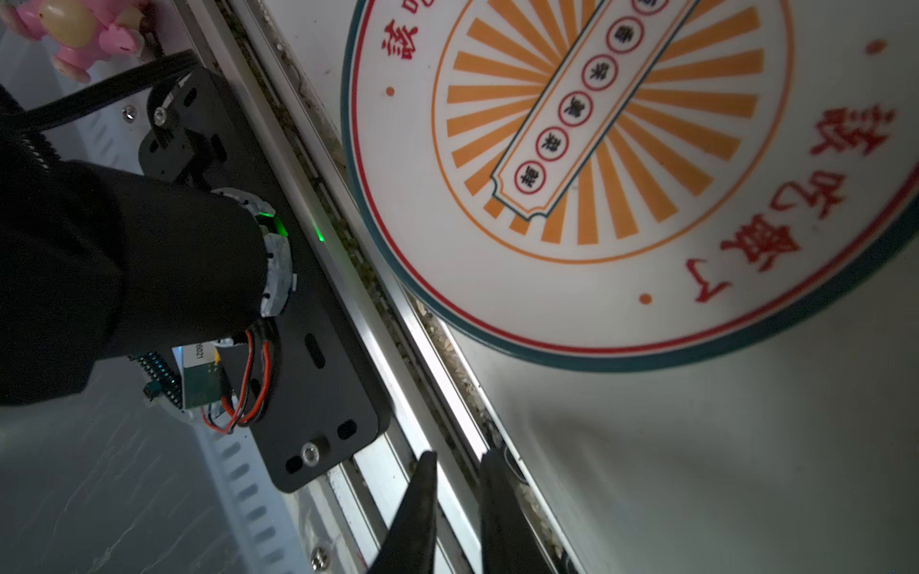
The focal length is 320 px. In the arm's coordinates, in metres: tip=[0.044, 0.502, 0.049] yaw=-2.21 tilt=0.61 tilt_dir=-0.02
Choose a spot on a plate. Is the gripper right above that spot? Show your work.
Plate: pixel (636, 176)
Spot straight below the gripper: (490, 416)
Gap right in the image: about 0.052 m
Gap up in the image: about 0.082 m
Image right, in the arm's axes = (cos(yaw), sin(yaw)) = (cos(-2.21), sin(-2.21)) = (-0.597, -0.803)
Image up, in the arm's axes = (-sin(yaw), cos(yaw)) = (0.803, -0.597)
Move = gap right * image right + gap up * image up = 0.052 * (-0.597, -0.803) + 0.082 * (0.803, -0.597) = (0.035, -0.091) m
Target = tip + move = (0.044, 0.502) + (0.035, -0.091) = (0.079, 0.411) m
Length of the move = sqrt(0.035^2 + (-0.091)^2) = 0.097 m
Lined up (within 0.02 m)? 0.097 >= 0.02, so no
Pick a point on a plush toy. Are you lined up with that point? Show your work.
Plush toy: pixel (94, 28)
Spot straight below the gripper: (490, 416)
Gap right in the image: about -0.215 m
Gap up in the image: about 0.183 m
Image right, in the arm's axes = (cos(yaw), sin(yaw)) = (cos(-2.21), sin(-2.21)) = (-0.597, -0.803)
Image up, in the arm's axes = (-sin(yaw), cos(yaw)) = (0.803, -0.597)
Move = gap right * image right + gap up * image up = -0.215 * (-0.597, -0.803) + 0.183 * (0.803, -0.597) = (0.275, 0.063) m
Target = tip + move = (0.044, 0.502) + (0.275, 0.063) = (0.319, 0.565) m
Length of the move = sqrt(0.275^2 + 0.063^2) = 0.282 m
Lined up (within 0.02 m)? 0.282 >= 0.02, so no
